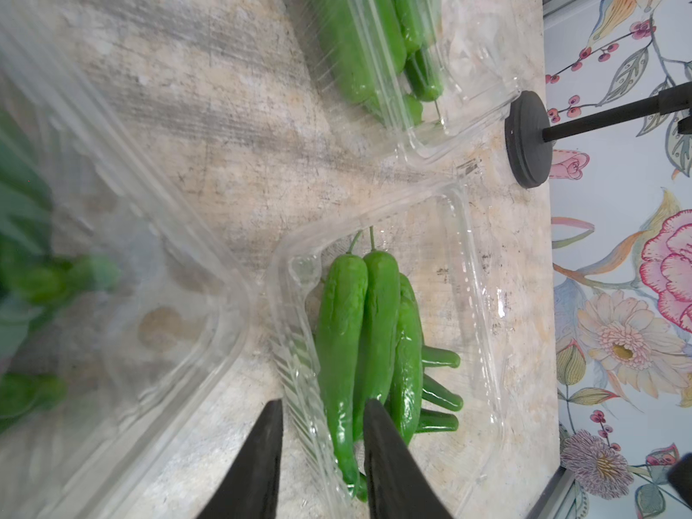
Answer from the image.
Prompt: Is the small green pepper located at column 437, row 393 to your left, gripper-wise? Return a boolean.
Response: false

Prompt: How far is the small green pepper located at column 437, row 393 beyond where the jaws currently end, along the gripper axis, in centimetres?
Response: 5.5 centimetres

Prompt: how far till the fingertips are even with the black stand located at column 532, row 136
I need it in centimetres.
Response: 30.7 centimetres

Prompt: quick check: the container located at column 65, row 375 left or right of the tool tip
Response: left

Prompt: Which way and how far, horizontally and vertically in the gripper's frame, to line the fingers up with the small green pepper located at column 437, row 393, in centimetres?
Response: right 6.6 centimetres; down 5.8 centimetres

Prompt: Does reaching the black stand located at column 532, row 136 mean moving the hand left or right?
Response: right

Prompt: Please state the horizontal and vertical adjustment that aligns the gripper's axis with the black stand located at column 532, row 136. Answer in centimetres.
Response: right 24.8 centimetres; up 4.9 centimetres

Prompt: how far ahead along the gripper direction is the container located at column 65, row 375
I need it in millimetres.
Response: 12 millimetres

